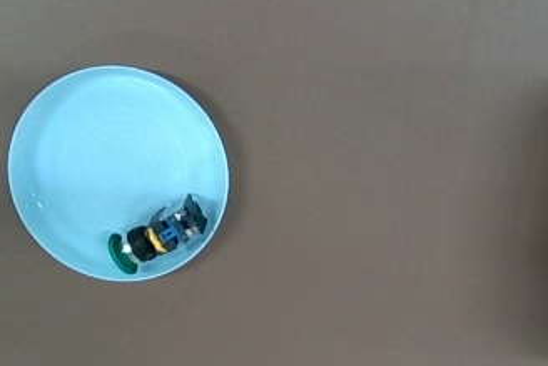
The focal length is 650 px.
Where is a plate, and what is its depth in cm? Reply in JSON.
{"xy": [111, 144], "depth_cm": 54.8}
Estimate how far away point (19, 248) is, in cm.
57.1
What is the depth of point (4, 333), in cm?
58.8
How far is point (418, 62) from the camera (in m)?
0.529
